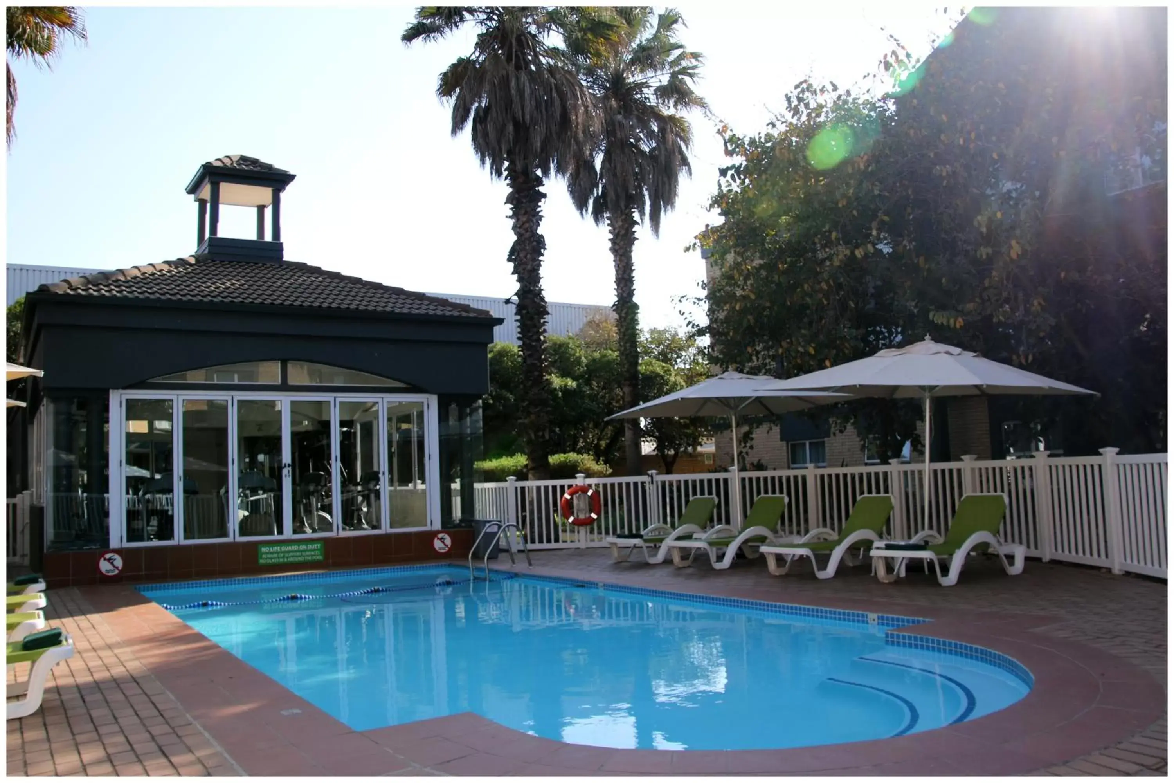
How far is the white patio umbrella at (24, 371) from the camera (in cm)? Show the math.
Opposite edges: (6, 371), (43, 372)
True span ≈ 27.5 cm
Apparent span = √((43 − 6)² + (372 − 371)²) = 37 px
Focal length ≈ 970 px
Distance = focal length × true span / apparent span = 970 × 27.5 / 37 = 720.9 cm
